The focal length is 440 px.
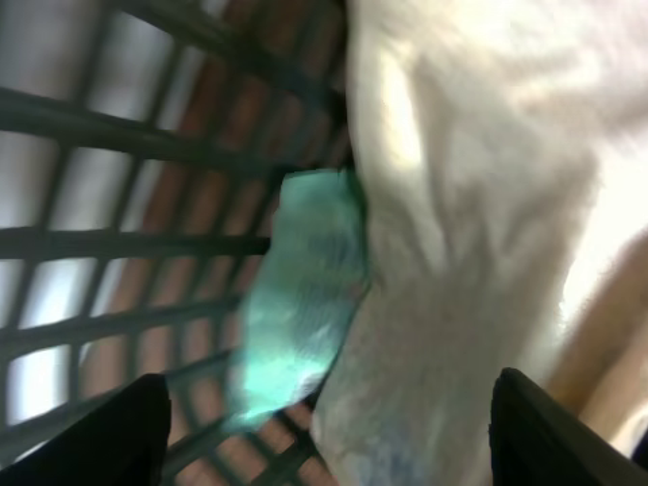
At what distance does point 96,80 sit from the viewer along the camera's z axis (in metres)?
0.123

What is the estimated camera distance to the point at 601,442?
68 millimetres

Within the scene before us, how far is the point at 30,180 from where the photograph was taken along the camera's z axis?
0.121 m

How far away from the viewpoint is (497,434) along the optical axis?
0.090 m

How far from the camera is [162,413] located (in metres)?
0.091

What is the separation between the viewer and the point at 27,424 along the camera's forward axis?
0.144 meters
